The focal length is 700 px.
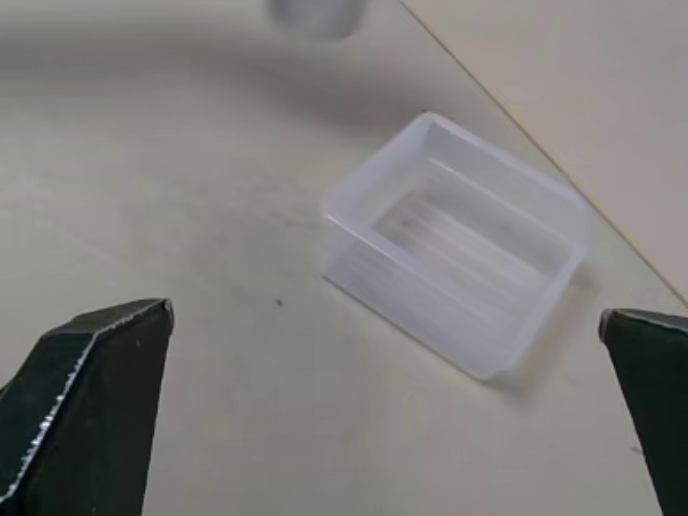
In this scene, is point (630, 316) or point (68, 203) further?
point (68, 203)

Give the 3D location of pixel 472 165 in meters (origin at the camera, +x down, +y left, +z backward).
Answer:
(-0.049, -0.068, -0.374)

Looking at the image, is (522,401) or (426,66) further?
(426,66)

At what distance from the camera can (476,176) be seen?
1.234ft

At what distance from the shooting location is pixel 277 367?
0.28m

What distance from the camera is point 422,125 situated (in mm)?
364

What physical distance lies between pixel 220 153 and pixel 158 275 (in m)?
0.09

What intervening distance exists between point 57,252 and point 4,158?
0.206 feet

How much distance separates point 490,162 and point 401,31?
15.3 centimetres

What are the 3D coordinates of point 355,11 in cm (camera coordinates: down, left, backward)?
(-12.3, -0.6, -34.9)

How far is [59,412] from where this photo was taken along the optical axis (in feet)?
0.21

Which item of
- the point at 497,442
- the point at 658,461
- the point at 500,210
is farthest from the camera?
the point at 500,210

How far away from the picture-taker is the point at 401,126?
40.2cm

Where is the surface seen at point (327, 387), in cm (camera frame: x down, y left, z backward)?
(5.2, 0.7, -27.9)

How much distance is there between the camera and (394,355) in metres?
0.30

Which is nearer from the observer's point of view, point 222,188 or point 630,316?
point 630,316

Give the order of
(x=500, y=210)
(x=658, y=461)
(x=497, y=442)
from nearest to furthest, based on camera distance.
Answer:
(x=658, y=461), (x=497, y=442), (x=500, y=210)

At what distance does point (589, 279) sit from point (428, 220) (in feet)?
0.28

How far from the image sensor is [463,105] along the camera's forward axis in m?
0.43

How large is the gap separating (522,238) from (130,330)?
0.30 metres

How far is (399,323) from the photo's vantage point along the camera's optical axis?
307 mm

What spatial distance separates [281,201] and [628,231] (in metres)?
0.19

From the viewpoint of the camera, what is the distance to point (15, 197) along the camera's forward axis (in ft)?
1.00
